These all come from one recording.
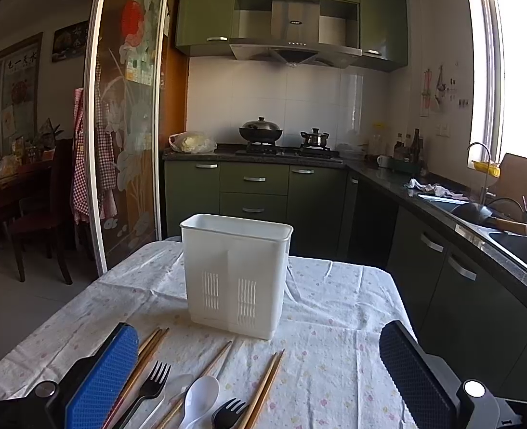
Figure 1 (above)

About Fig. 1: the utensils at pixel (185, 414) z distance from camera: 0.26 meters
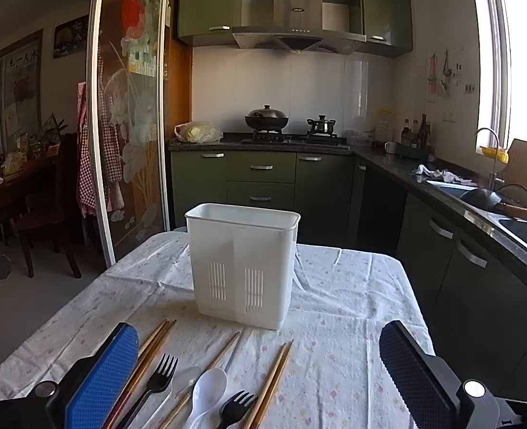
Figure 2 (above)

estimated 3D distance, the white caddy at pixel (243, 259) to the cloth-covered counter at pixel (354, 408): 0.23 meters
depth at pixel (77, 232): 2.24 meters
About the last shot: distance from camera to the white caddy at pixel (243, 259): 0.37 meters
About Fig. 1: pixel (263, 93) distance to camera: 2.39 meters
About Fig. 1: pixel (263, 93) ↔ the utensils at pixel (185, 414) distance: 2.47 meters
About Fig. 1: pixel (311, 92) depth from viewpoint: 2.38 meters
